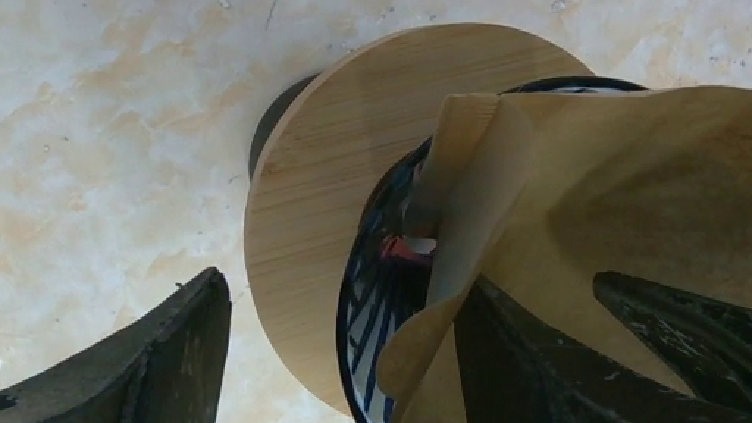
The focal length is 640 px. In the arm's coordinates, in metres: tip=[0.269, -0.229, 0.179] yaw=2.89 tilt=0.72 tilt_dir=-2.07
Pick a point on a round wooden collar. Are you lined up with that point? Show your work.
Round wooden collar: at (359, 119)
Going straight down, the gripper lands at: (323, 261)
Gap right in the image ~ 0.009 m
Gap up in the image ~ 0.037 m
Image right, in the arm's axes = (cos(yaw), sin(yaw)) = (cos(2.89), sin(2.89)) = (-0.969, 0.249)
Image up, in the arm's axes = (-sin(yaw), cos(yaw)) = (-0.249, -0.969)
Move = gap right * image right + gap up * image up = 0.009 * (-0.969, 0.249) + 0.037 * (-0.249, -0.969) = (-0.018, -0.034) m
Target = tip + move = (0.269, -0.229) + (-0.018, -0.034) = (0.251, -0.263) m
Length of the move = sqrt((-0.018)**2 + (-0.034)**2) = 0.038 m
Lined up (within 0.02 m)? 0.038 >= 0.02, so no
